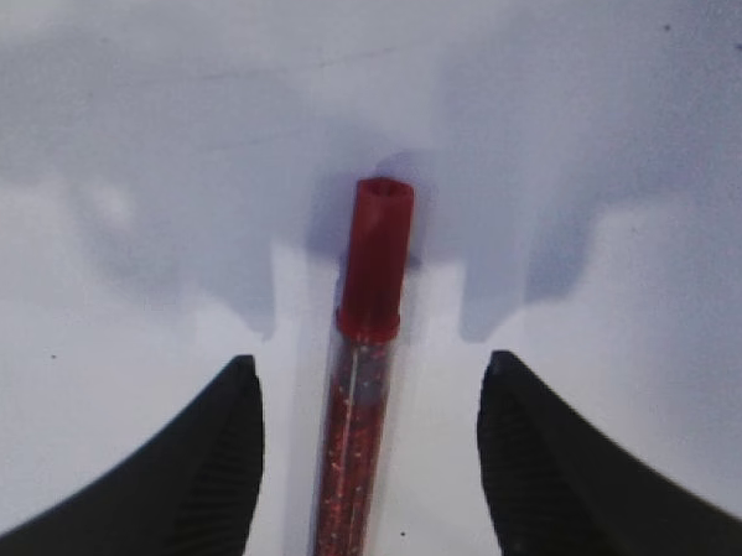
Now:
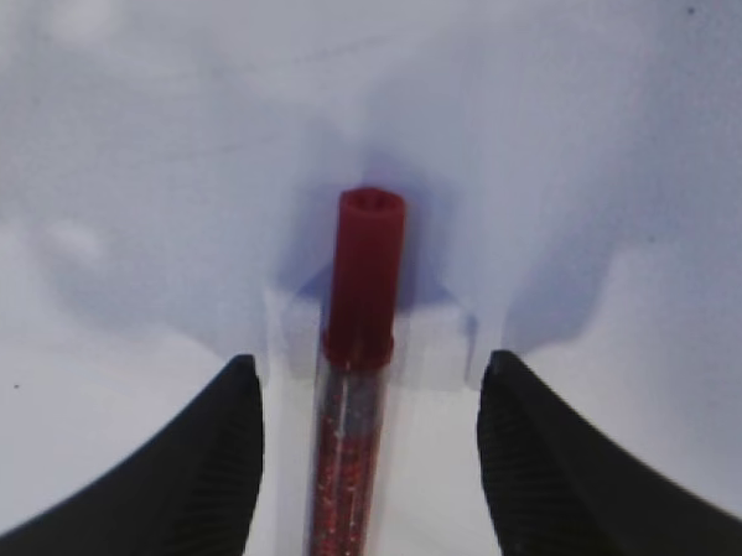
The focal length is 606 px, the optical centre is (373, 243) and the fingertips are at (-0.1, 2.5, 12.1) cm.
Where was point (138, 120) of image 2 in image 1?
[173, 112]
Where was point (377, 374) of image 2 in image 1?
[385, 346]
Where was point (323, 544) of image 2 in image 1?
[332, 508]
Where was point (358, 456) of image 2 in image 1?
[366, 422]
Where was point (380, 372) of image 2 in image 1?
[388, 344]
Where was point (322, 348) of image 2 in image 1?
[335, 321]
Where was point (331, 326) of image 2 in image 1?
[344, 302]
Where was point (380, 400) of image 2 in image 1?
[388, 368]
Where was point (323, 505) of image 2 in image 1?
[332, 471]
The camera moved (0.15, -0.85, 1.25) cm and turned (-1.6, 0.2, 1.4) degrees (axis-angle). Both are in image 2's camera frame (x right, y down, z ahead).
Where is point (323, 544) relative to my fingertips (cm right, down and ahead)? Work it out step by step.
Same point in image 1: (332, 508)
Lens distortion: small
With the camera's turn undone = (332, 508) rotated by (1.6, -0.2, -1.4) degrees = (337, 489)
Shift in y = 489 − 544 = -55 px
Pixels from centre = 489 − 243 = 246 px
Depth = (focal length × move down − pixels from centre × move ahead) ÷ shift = (606 × (-0.85) − 246 × 1.25) ÷ (-55) = (-515.1 − 307.5) ÷ (-55) = -822.6 ÷ (-55) = 15.0 cm
Right of the camera = (x − centre x) × depth ÷ focal length = (323 − 373) × 15.0 ÷ 606 = -1.2 cm
Down from the camera = (y − centre y) × depth ÷ focal length = (544 − 243) × 15.0 ÷ 606 = 7.5 cm
Offset = (right, down, depth) − fingertips = (-1.2, 7.5, 15.0) − (-0.1, 2.5, 12.1) = (-1.1, 5.0, 2.9) cm
Would the fingertips close on that exact spot? no
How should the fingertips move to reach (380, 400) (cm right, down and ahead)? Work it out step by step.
Same point in image 1: (388, 368)
Lens distortion: small
With the camera's turn undone = (388, 368) rotated by (1.6, -0.2, -1.4) degrees = (389, 350)
Shift in y = 350 − 400 = -50 px
Pixels from centre = 350 − 243 = 107 px
Depth = (focal length × move down − pixels from centre × move ahead) ÷ shift = (606 × (-0.85) − 107 × 1.25) ÷ (-50) = (-515.1 − 133.75) ÷ (-50) = -648.85 ÷ (-50) = 13.0 cm
Right of the camera = (x − centre x) × depth ÷ focal length = (380 − 373) × 13.0 ÷ 606 = 0.2 cm
Down from the camera = (y − centre y) × depth ÷ focal length = (400 − 243) × 13.0 ÷ 606 = 3.4 cm
Offset = (right, down, depth) − fingertips = (0.2, 3.4, 13.0) − (-0.1, 2.5, 12.1) = (0.3, 0.9, 0.9) cm
Would the fingertips close on that exact spot? maybe
